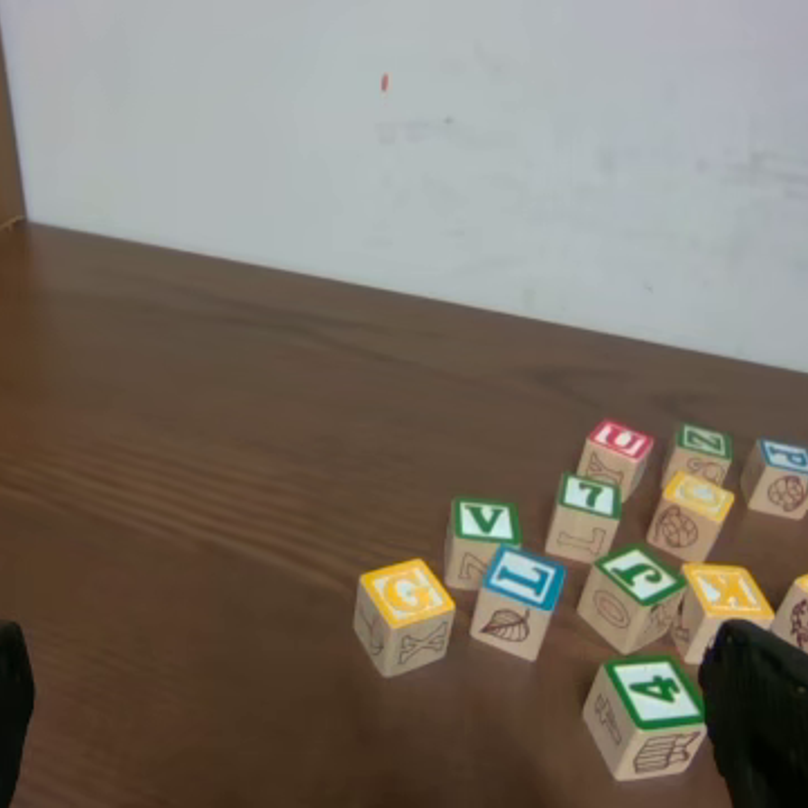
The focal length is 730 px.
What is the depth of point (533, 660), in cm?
30.6
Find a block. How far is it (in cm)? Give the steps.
Position in the image: (405, 618)
Edge pixels: (388, 568), (420, 664)
Size in pixels = sqrt((420 - 388)^2 + (664 - 568)^2) = 101 px
Actual size ≈ 4.0 cm
Depth = focal length * actual size / size in pixels = 730 * 4.0 / 101 = 28.9 cm
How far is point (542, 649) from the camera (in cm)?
31.2
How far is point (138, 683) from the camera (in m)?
0.28
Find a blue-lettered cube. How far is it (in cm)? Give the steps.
Position in the image: (524, 580)
Edge pixels: (499, 646), (533, 556)
Size in pixels = sqrt((533 - 499)^2 + (646 - 556)^2) = 96 px
Actual size ≈ 4.0 cm
Depth = focal length * actual size / size in pixels = 730 * 4.0 / 96 = 30.4 cm
